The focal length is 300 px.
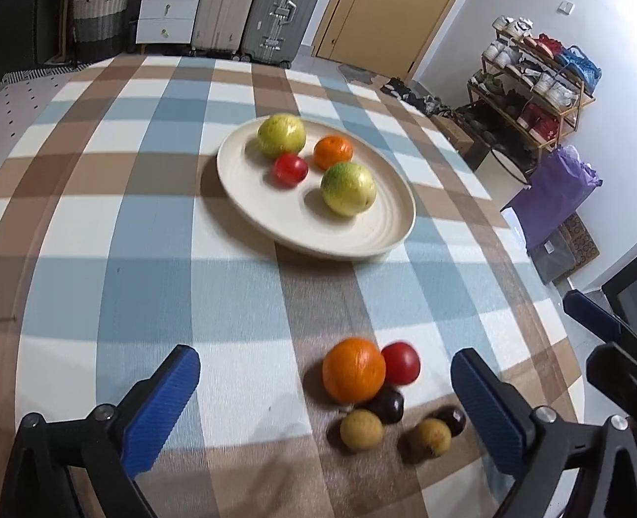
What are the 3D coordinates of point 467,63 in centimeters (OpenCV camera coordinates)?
(150.2, -199.0, 234.6)

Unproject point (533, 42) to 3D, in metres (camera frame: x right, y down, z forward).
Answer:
(1.412, -1.446, 1.231)

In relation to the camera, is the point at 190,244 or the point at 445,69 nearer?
the point at 190,244

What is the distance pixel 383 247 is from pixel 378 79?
3258 mm

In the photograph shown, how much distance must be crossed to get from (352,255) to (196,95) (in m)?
0.39

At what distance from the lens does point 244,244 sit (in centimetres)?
28.8

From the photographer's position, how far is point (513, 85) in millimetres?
1691

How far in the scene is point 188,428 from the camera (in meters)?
0.18

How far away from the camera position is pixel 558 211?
1.34 meters

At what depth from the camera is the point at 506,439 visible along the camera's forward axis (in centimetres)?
6.4

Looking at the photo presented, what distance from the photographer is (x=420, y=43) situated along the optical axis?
272.2cm

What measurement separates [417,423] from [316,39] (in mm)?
3456

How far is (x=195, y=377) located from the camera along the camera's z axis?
4.36 inches

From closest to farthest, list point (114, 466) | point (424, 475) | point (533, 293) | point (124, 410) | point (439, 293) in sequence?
point (114, 466) → point (124, 410) → point (424, 475) → point (439, 293) → point (533, 293)

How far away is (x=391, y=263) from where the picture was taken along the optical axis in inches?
13.44

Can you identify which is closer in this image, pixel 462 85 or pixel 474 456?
pixel 474 456

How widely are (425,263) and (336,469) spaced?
260 millimetres

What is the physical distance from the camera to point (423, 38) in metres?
2.66

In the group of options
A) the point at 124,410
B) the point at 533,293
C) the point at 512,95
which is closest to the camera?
the point at 124,410

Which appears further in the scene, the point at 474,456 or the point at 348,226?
the point at 348,226

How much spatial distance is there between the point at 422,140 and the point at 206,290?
1.858 ft

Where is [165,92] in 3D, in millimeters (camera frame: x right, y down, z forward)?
(-260, -279, 408)

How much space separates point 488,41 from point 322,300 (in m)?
3.20
